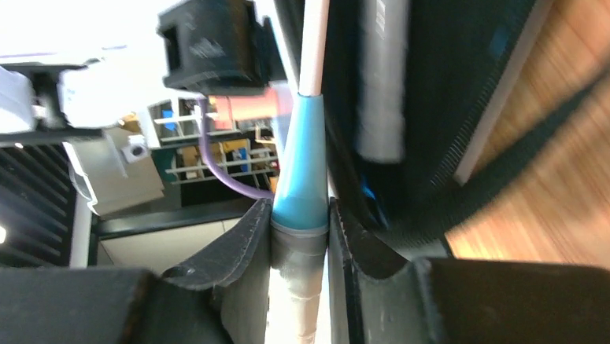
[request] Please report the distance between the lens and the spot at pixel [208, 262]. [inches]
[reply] The depth is 3.1 in.
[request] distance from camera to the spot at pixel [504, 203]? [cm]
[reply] I'd estimate 14.9 cm.
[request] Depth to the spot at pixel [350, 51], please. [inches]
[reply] 6.2 in, roughly.
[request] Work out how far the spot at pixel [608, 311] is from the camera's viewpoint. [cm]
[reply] I'd say 3.2 cm.
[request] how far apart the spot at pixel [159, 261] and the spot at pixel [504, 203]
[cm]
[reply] I get 463.0 cm.
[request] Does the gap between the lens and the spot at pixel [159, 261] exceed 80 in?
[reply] Yes
